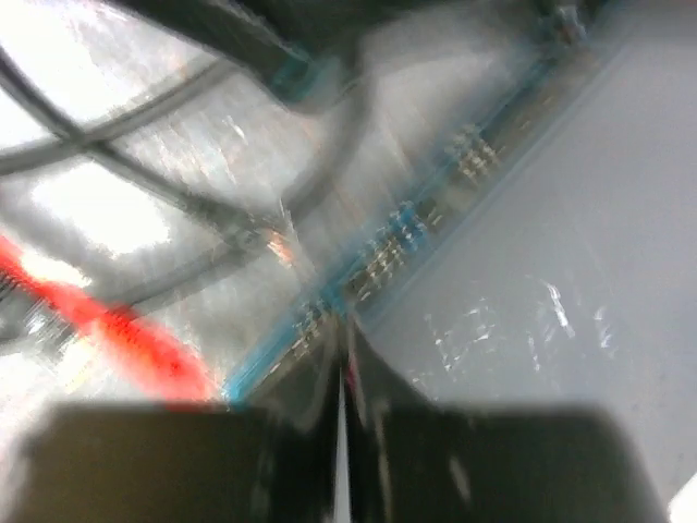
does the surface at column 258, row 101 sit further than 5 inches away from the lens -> yes
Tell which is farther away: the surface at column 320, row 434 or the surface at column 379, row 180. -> surface at column 379, row 180
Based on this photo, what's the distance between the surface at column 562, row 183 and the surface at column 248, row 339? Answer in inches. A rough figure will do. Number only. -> 6
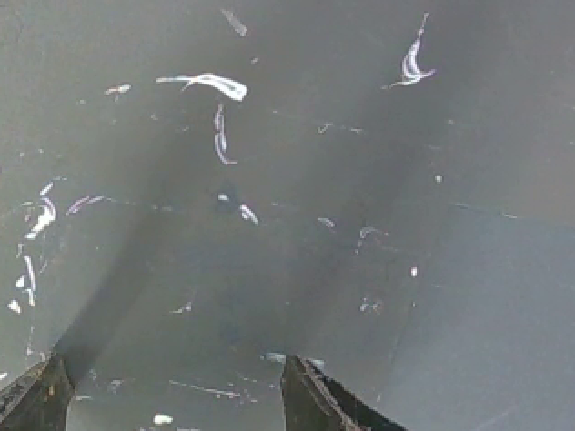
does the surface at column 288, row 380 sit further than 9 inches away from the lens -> no
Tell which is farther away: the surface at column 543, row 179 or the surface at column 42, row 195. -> surface at column 543, row 179
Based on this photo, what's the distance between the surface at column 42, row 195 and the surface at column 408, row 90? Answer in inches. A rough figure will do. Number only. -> 3
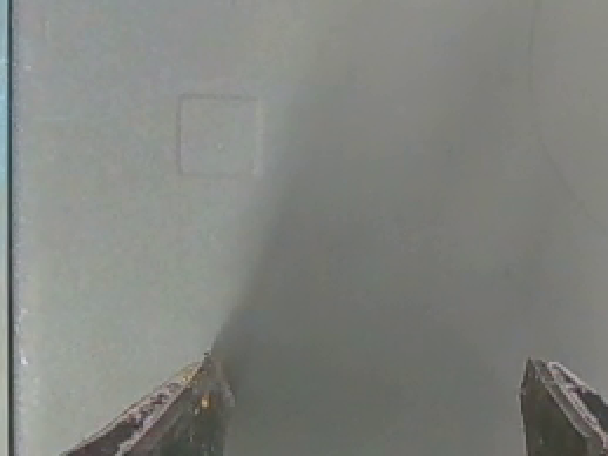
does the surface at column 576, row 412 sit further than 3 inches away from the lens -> yes
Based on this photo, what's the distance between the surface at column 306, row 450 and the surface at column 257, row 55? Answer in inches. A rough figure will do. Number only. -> 3
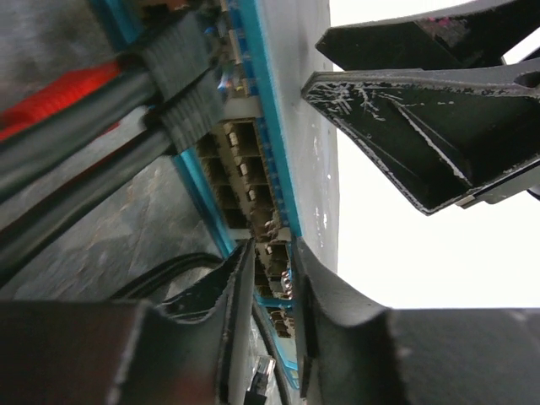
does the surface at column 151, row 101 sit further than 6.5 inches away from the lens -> no
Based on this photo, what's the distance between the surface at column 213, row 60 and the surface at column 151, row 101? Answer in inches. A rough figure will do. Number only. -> 1
